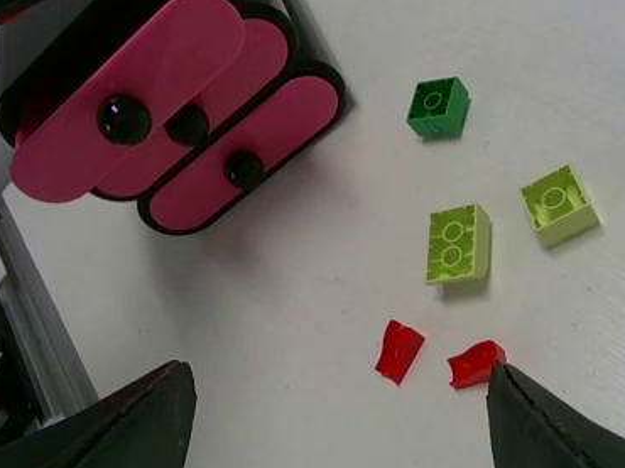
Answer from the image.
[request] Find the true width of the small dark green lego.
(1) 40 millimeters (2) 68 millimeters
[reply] 1
